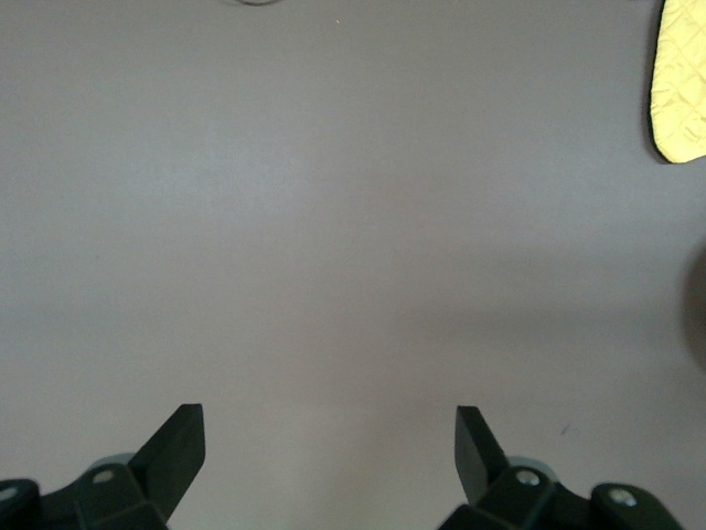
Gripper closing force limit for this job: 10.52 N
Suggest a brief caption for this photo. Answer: Gripper over a mostly bare grey surface
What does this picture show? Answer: Two black gripper fingers reach in from the bottom over a plain grey surface, with part of a yellow quilted item at the top right.
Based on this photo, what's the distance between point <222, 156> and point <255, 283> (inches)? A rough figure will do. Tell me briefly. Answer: About 7 in, straight-line.
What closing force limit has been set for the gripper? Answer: 10.52 N
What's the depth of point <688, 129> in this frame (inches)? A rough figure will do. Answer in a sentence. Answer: I'd estimate 22 in.
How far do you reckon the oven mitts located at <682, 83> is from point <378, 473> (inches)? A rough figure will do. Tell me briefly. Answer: Estimated: 28 in.
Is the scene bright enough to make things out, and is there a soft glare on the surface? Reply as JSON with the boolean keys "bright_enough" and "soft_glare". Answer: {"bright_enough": true, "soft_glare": true}
